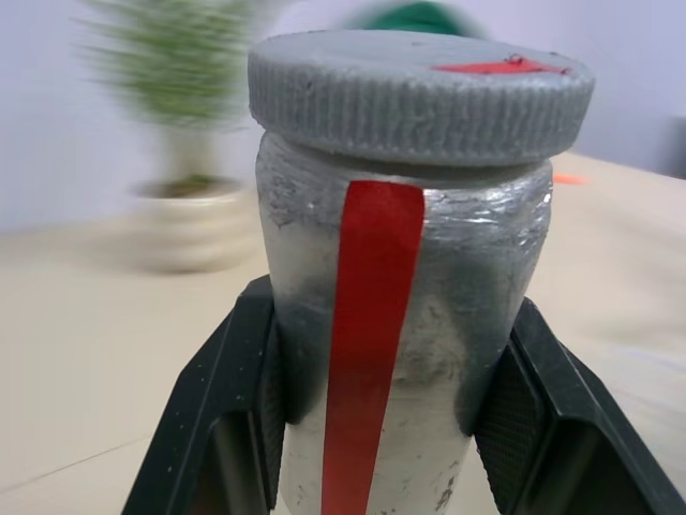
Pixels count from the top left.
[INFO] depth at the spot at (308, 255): 0.058 meters
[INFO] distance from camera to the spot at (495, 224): 0.055 meters
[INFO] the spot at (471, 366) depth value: 0.064 meters
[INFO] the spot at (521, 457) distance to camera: 0.062 meters
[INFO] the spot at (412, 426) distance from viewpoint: 0.068 meters
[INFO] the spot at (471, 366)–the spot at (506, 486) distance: 0.021 meters
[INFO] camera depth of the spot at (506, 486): 0.066 meters
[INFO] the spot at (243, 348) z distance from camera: 0.064 meters
